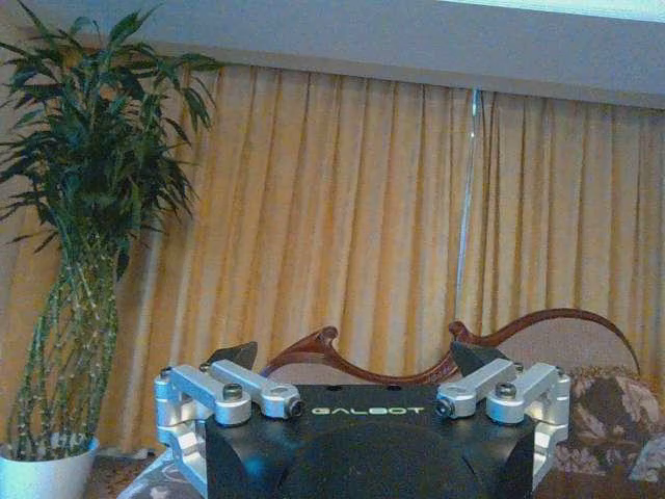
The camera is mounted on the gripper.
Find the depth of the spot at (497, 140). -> Somewhere near 2.44 m.
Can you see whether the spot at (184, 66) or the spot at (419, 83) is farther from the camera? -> My answer is the spot at (419, 83).
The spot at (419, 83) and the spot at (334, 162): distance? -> Straight line: 0.70 m.
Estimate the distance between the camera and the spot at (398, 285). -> 2.31 m.
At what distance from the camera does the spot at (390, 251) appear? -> That's 2.33 m.
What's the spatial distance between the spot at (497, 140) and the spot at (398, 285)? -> approx 1.06 m
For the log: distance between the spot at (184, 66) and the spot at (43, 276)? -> I'd say 1.44 m.
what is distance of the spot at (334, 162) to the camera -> The depth is 2.38 m.
